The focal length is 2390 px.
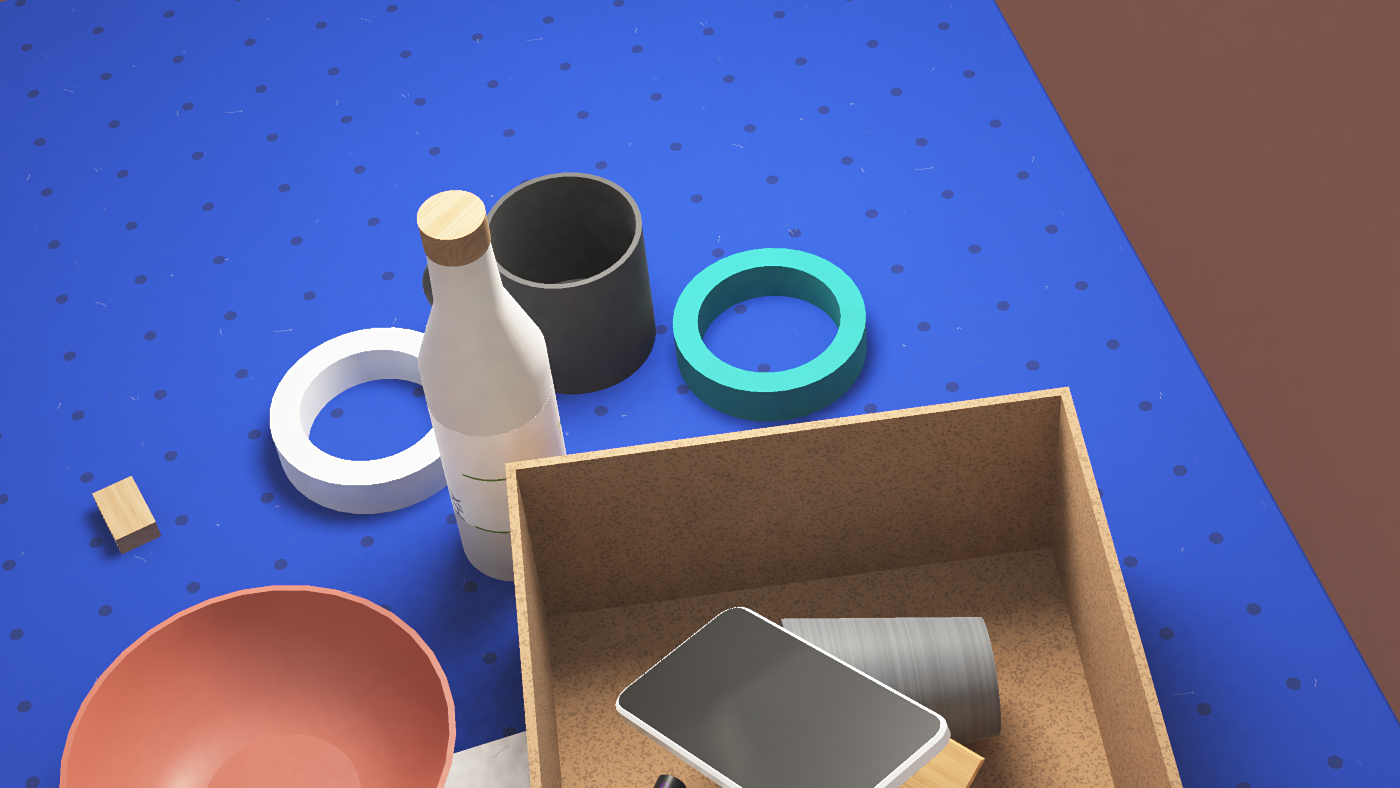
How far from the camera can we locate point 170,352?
1.311 m

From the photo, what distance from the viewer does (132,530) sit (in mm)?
1217

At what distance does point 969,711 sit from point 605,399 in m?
0.300

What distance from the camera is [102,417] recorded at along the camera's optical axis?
128.4 centimetres

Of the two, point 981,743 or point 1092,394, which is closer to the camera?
point 981,743

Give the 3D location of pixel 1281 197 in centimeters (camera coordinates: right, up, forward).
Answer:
(63.4, 21.4, 260.2)

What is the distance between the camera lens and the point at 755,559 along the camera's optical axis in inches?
45.60

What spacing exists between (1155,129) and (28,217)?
159.2 cm

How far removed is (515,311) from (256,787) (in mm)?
258

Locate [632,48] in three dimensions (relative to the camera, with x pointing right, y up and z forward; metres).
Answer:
(-0.041, 0.209, 1.444)

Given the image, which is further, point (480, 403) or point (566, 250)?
point (566, 250)

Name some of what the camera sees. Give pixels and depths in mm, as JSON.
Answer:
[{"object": "phone", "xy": [778, 712], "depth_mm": 1011}]

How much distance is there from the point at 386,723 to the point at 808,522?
0.221m

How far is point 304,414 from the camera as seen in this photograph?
49.44 inches

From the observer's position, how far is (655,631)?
116.4 centimetres

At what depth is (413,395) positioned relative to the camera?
1278 millimetres

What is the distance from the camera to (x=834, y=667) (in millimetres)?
1021

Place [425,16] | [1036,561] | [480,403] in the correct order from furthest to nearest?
[425,16], [1036,561], [480,403]
